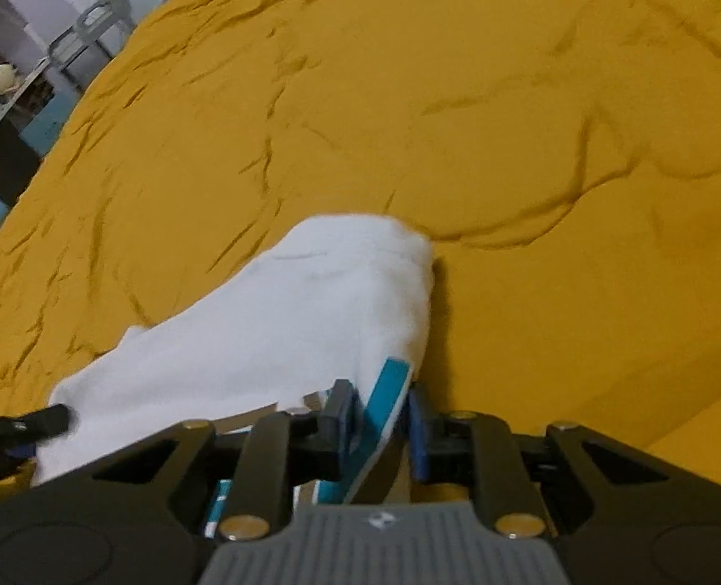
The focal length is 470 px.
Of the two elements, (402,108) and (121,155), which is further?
(121,155)

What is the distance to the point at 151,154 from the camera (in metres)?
0.552

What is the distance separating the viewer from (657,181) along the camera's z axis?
7.54 inches

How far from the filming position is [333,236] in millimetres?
203

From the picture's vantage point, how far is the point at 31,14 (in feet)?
4.573

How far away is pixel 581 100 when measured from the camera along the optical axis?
245 mm

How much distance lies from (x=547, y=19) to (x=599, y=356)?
0.949 feet

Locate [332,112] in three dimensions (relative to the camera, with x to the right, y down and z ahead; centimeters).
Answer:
(-2.5, -15.2, 37.5)

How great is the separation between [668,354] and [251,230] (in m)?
0.279

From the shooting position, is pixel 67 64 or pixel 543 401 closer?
pixel 543 401

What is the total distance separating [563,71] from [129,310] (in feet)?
1.247

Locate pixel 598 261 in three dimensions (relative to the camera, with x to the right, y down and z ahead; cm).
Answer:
(10.4, -1.3, 18.7)

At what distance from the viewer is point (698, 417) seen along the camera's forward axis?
13.1cm

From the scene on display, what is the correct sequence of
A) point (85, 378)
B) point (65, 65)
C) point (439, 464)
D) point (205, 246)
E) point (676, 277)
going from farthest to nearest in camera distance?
1. point (65, 65)
2. point (205, 246)
3. point (85, 378)
4. point (676, 277)
5. point (439, 464)

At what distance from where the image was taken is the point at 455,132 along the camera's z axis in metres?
0.283

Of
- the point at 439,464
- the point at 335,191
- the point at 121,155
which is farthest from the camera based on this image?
the point at 121,155

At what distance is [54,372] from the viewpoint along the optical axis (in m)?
0.372

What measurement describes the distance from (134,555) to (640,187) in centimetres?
23.6

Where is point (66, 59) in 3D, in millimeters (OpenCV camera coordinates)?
(-1179, -911, 1427)

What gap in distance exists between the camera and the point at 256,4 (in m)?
0.816

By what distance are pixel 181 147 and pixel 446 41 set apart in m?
0.329

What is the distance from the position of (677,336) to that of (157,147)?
1.965 feet

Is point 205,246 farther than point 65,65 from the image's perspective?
No
